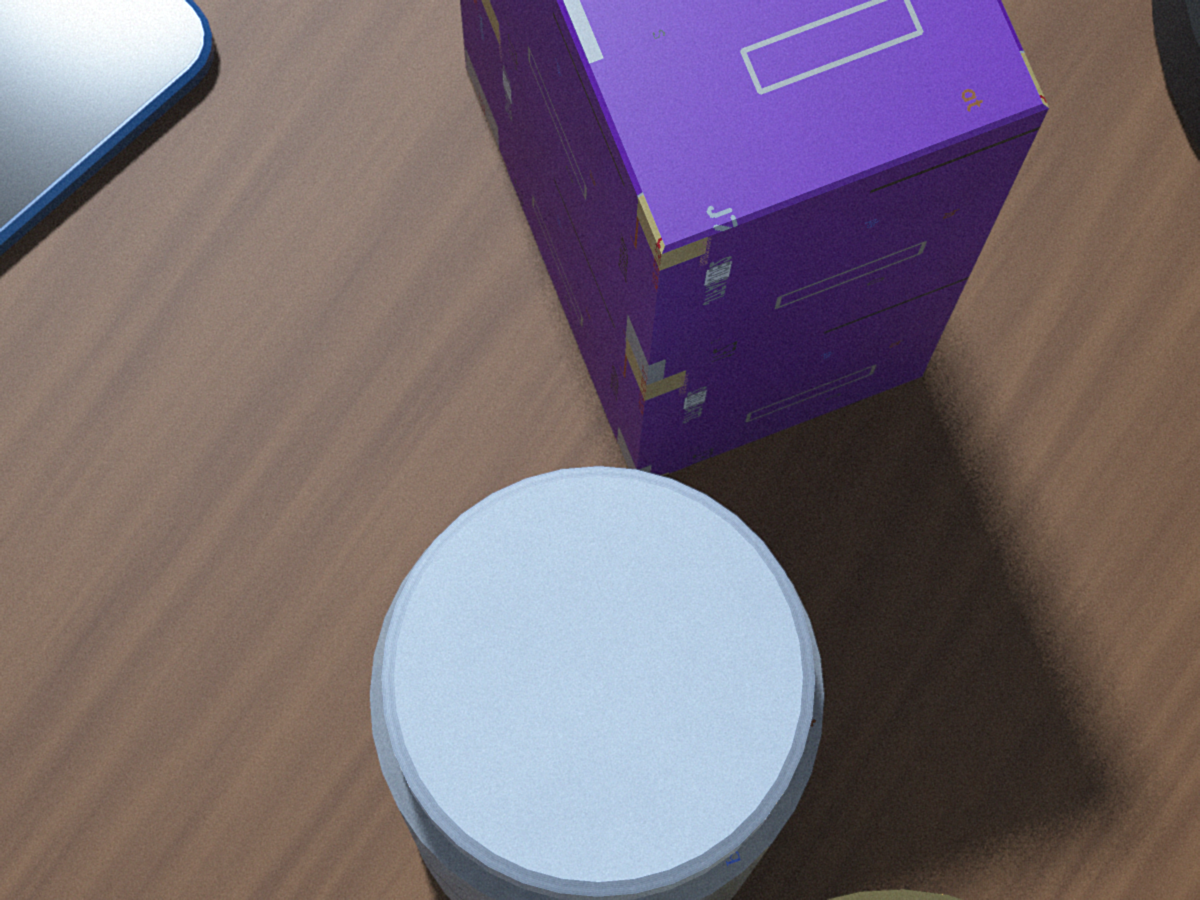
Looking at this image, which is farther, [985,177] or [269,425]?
[269,425]

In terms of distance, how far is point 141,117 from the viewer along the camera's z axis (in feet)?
2.00

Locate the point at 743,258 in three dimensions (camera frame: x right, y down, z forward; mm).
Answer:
(21, -29, 465)

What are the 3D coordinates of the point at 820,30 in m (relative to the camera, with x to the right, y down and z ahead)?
(0.032, -0.061, 0.451)

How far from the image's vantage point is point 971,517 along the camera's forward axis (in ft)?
1.98

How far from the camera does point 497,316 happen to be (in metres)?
0.61

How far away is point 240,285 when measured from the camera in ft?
2.00

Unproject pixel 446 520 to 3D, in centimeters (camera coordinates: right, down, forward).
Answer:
(-3.0, 1.4, 60.1)

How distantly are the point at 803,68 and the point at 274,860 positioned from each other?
8.30 inches

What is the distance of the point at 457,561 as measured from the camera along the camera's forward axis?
0.47 meters

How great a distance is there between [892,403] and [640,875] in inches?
6.80

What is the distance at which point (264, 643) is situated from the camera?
0.59 metres

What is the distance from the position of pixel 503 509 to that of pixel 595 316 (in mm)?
95

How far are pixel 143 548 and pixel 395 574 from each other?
0.160 ft

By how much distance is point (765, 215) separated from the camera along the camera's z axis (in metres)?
0.45

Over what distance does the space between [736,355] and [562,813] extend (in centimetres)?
10.0

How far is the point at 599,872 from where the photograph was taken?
0.46 meters

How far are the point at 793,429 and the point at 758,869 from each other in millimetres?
86

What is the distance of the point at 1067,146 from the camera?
619 millimetres

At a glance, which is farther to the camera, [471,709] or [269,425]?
[269,425]
